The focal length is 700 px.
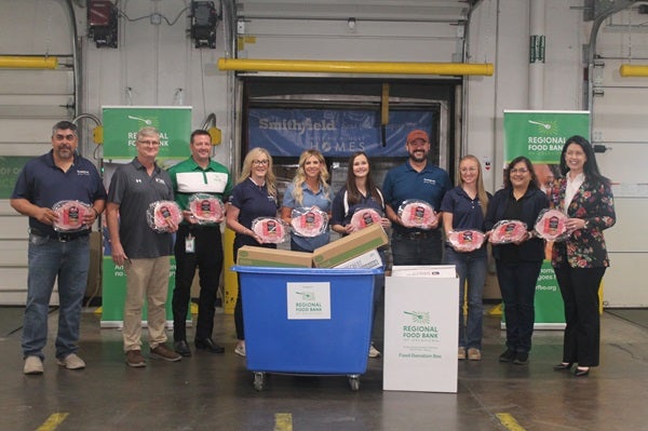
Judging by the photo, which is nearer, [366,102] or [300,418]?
[300,418]

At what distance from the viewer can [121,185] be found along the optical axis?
4824mm

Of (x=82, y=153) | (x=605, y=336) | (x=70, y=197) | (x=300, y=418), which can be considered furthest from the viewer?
(x=82, y=153)

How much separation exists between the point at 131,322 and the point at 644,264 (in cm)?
600

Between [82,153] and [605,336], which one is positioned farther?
[82,153]

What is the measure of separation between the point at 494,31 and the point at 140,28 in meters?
4.05

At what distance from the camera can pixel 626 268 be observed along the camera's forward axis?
319 inches

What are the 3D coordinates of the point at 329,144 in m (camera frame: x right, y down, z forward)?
(0.07, -0.85, 8.31)

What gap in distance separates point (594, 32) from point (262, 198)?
4.84 m

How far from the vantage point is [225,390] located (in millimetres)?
4430

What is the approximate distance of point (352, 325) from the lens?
426 cm

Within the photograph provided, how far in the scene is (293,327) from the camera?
4270mm

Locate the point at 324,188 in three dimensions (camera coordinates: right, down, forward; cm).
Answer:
(0, -20, 518)

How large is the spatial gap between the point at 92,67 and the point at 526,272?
543 cm

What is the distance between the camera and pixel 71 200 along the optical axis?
465 cm

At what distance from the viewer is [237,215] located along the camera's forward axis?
5.09 m

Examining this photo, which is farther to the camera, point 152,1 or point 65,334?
point 152,1

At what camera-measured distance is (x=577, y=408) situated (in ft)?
13.6

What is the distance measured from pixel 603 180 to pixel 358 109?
13.1 feet

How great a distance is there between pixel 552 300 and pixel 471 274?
1842mm

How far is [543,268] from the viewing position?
21.6ft

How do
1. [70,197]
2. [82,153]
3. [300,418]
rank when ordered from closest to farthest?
[300,418], [70,197], [82,153]

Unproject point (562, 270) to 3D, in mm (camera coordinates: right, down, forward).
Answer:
(1670, 386, 4887)
